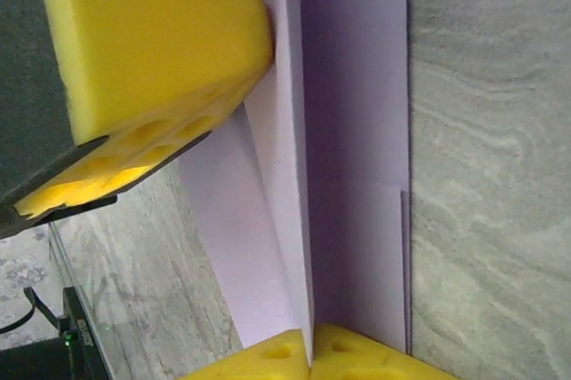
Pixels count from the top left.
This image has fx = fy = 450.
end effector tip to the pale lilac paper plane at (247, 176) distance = 0.05m
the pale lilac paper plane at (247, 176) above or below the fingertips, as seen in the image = above
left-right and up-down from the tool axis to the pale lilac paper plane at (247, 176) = left by 0.02m and up by 0.02m
